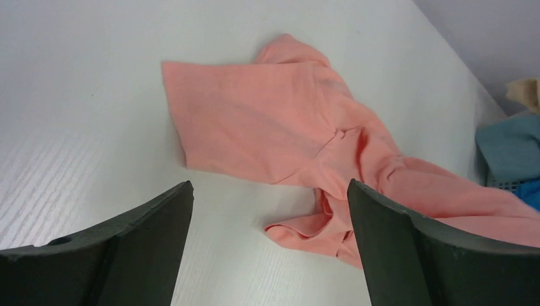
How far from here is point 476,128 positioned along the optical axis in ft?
2.149

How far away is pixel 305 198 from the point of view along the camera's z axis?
0.354 metres

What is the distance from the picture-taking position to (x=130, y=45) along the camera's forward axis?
260mm

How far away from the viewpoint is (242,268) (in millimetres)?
300

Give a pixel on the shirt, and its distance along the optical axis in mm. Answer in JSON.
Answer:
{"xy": [255, 121], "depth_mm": 325}

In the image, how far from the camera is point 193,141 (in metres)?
0.282

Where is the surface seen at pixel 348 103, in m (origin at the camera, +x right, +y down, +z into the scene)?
(0.102, -0.070, 0.382)

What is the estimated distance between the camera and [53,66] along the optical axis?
0.228 metres

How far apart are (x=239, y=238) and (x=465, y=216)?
0.897ft

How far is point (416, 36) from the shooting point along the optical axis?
1.786 feet

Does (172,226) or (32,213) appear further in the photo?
(32,213)

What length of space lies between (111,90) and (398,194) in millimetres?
376

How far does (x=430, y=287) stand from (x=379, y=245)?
34 mm

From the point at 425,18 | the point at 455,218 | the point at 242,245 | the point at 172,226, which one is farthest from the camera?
the point at 425,18

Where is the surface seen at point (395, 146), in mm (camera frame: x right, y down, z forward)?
(199, -12, 455)

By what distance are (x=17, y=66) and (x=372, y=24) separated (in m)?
0.473

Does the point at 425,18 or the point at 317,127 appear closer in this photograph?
the point at 317,127

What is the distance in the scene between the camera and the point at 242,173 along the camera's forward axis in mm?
308
